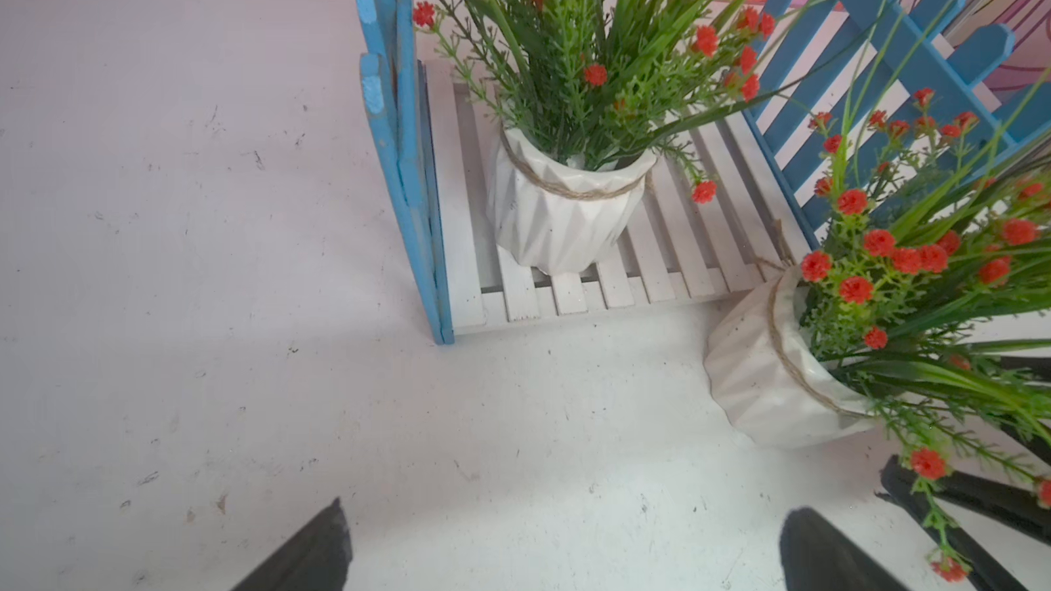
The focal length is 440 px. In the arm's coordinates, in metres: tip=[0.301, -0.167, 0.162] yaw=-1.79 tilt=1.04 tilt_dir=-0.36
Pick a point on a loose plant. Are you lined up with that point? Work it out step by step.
Loose plant: at (765, 366)
Spot straight below the gripper: (488, 555)
Offset right in the image: about 0.137 m
Offset up in the image: about 0.082 m
Image right, in the arm's axes = (cos(yaw), sin(yaw)) = (cos(-1.79), sin(-1.79)) = (-0.217, -0.976)
Image up, in the arm's axes = (-sin(yaw), cos(yaw)) = (0.976, -0.217)
Move = offset right * image right + offset up * image up = 0.137 * (-0.217, -0.976) + 0.082 * (0.976, -0.217) = (0.050, -0.152) m
Goal = tip + move = (0.301, -0.167) + (0.050, -0.152) = (0.351, -0.319) m
Distance to move = sqrt(0.050^2 + (-0.152)^2) = 0.160 m
Lined up (within 0.02 m)? 0.160 >= 0.02, so no
